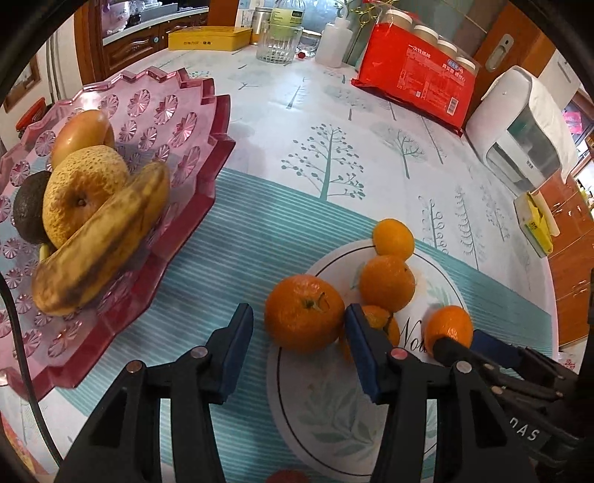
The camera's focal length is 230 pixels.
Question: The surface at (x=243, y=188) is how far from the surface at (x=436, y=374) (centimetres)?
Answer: Roughly 17.6 cm.

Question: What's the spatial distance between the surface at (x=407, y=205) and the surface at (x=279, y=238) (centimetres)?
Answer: Roughly 14.5 cm.

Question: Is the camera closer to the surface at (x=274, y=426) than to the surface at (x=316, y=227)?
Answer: Yes.

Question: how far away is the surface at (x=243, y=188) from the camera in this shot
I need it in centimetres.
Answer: Roughly 17.7 cm.

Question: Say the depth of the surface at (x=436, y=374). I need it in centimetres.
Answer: Roughly 6.2 cm.

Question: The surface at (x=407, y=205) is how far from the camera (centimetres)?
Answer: Roughly 21.8 cm.

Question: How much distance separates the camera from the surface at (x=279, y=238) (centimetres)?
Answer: Roughly 16.5 cm.

